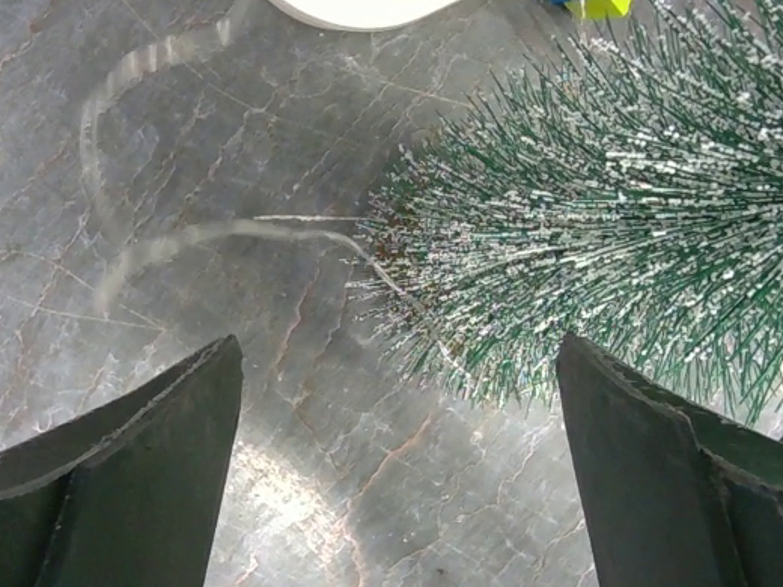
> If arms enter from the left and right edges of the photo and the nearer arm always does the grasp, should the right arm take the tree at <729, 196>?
Yes
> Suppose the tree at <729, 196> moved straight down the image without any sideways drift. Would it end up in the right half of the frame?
Yes
